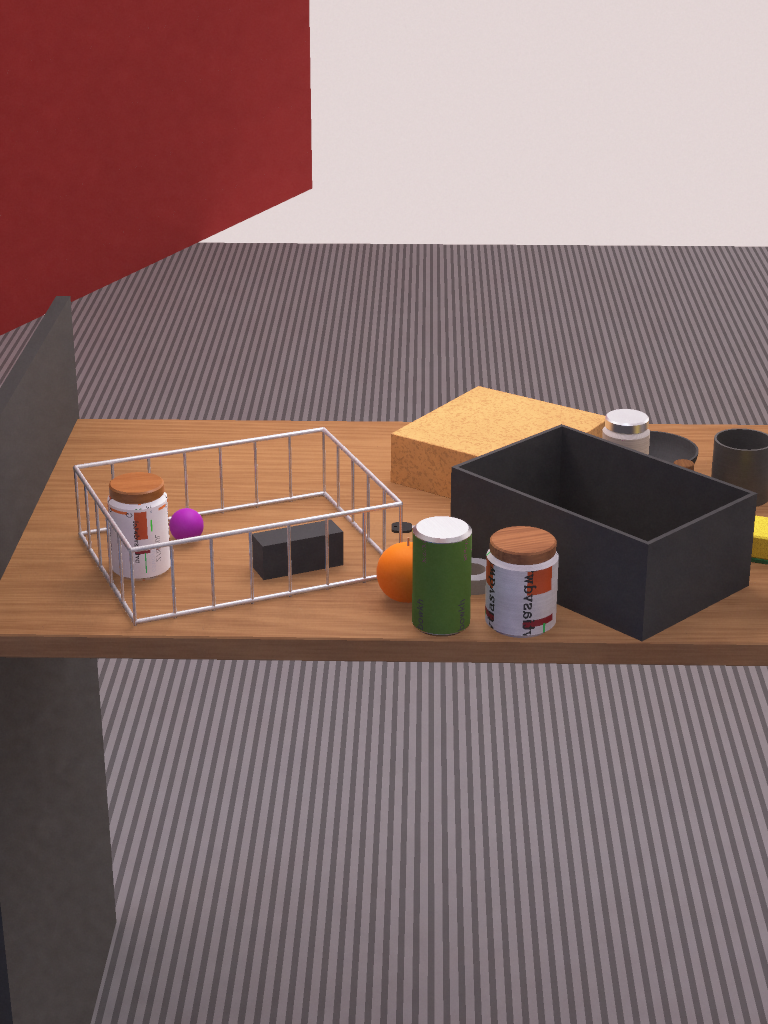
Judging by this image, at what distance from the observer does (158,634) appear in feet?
6.765

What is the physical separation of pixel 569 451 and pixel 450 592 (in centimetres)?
36.7

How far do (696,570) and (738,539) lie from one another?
79 mm

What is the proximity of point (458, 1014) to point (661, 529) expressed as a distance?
38.91 inches

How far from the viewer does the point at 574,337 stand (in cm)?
575.3

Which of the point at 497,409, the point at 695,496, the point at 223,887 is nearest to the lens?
the point at 695,496

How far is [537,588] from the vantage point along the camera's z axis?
202.5cm

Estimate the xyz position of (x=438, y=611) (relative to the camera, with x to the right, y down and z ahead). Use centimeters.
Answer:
(6.1, 11.1, 204.0)

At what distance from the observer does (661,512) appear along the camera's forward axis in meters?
2.233

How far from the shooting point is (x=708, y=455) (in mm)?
2538

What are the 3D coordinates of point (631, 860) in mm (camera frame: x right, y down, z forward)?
(433, 610, 3206)

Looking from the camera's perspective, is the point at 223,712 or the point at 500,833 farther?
the point at 223,712

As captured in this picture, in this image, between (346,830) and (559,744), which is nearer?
(346,830)

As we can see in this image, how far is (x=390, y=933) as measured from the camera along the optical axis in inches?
118.87

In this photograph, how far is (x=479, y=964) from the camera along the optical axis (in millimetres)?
2947

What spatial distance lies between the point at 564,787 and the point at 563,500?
1196mm

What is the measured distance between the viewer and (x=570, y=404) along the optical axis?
522.1 cm

